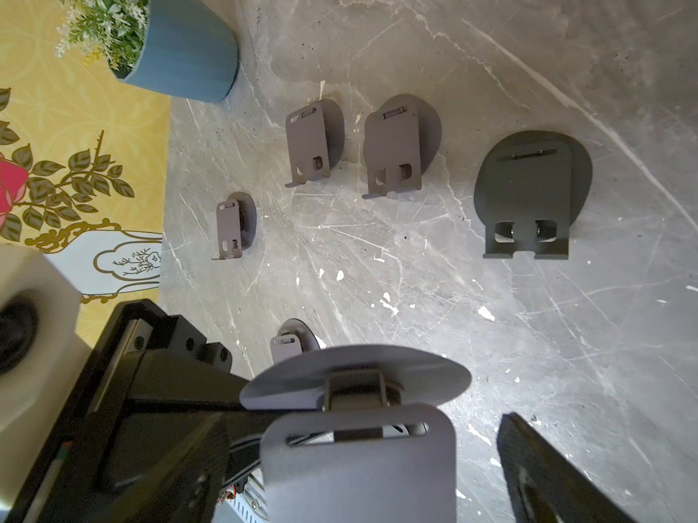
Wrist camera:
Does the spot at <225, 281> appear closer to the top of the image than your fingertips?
yes

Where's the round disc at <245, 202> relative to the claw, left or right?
left

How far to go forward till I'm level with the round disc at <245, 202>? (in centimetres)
36.9 cm

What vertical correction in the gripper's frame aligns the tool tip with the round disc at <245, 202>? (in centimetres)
down: 3.3 cm

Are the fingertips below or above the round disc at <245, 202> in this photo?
below

